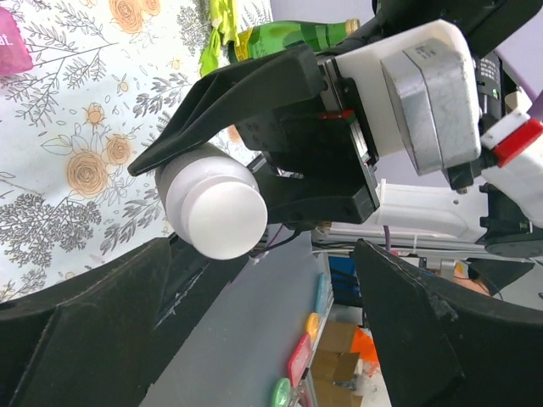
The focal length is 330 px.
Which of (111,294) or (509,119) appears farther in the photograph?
(509,119)

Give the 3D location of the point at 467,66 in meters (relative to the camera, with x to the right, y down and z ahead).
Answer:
(0.067, -0.046, 0.109)

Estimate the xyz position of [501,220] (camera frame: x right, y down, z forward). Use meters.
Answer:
(0.288, 0.016, 0.400)

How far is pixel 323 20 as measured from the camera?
633 millimetres

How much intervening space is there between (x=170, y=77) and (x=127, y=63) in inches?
2.41

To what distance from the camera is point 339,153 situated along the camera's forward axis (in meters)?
0.178

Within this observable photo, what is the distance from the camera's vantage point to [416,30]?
0.136 metres

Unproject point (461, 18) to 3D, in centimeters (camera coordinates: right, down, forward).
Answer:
(10.2, -9.8, 17.1)

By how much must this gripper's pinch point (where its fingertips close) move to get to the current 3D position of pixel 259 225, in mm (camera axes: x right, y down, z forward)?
(-1, -9, 12)

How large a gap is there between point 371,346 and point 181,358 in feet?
6.927

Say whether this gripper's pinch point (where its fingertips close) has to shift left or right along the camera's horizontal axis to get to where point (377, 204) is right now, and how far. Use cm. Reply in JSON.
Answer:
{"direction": "right", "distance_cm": 6.4}

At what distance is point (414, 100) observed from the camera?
11.3 cm

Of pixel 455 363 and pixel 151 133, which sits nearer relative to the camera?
pixel 455 363

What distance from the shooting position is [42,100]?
260 mm

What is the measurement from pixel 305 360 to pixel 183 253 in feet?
1.667

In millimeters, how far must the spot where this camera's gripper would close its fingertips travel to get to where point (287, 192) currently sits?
67

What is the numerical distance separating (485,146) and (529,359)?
9.8cm

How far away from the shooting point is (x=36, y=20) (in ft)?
0.837

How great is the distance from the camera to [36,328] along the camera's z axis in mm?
63

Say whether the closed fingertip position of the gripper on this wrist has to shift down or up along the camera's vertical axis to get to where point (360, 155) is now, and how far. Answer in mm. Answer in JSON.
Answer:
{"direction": "up", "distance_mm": 44}

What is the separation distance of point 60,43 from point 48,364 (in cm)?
29.3

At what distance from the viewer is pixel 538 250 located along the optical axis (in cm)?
39.2

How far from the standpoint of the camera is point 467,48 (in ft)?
0.375

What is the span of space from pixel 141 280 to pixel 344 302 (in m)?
2.654

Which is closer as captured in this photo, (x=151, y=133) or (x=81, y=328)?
(x=81, y=328)

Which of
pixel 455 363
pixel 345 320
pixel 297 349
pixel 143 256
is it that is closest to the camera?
pixel 455 363

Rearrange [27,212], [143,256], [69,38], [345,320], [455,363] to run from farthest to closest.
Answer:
1. [345,320]
2. [69,38]
3. [27,212]
4. [143,256]
5. [455,363]
